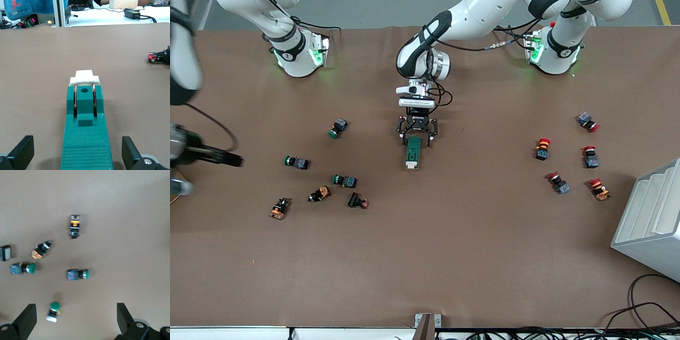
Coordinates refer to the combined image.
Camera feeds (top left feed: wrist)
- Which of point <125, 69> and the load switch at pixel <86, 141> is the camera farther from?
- Point <125, 69>.
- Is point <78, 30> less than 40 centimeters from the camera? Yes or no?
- No.
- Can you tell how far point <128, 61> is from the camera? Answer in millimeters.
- 348 millimeters.
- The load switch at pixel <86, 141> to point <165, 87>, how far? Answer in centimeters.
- 18.8 centimeters.
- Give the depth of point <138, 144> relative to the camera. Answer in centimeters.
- 16.8 centimeters.
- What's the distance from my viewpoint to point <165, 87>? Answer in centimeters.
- 25.8 centimeters.
